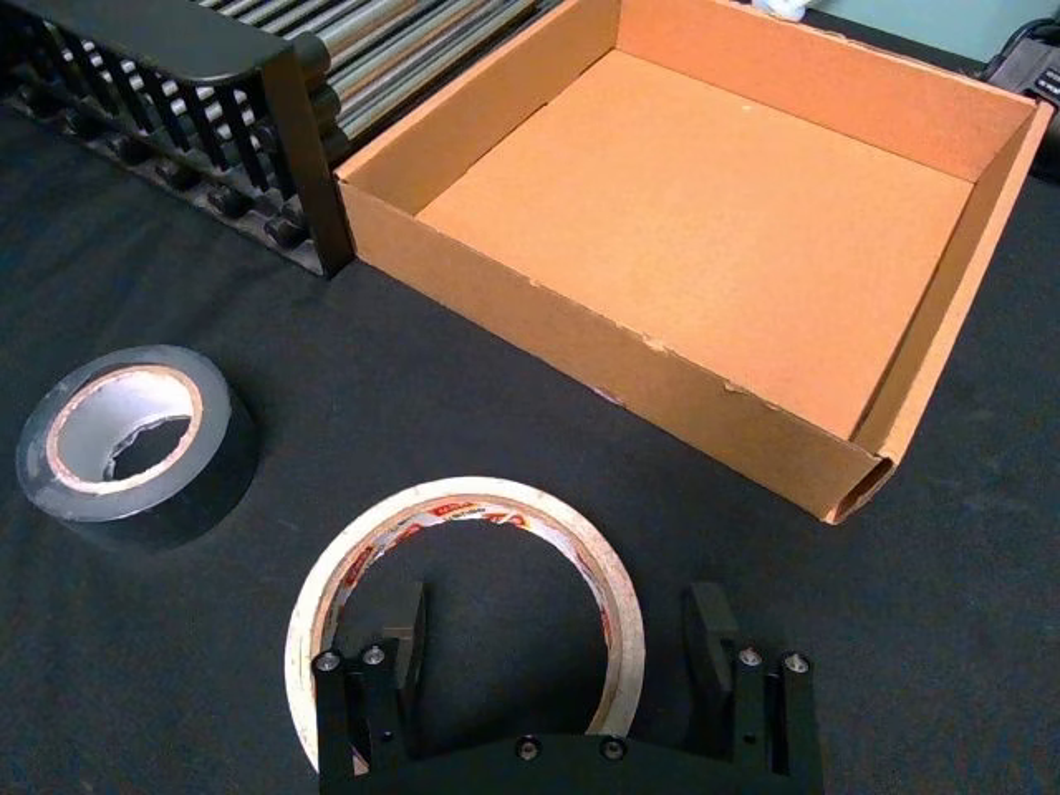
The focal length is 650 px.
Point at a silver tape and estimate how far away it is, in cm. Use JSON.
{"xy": [201, 472], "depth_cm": 18.0}
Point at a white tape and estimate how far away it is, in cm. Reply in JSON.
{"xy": [448, 507], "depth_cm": 19.6}
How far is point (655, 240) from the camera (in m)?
0.264
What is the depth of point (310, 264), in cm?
25.1
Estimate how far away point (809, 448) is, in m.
0.179
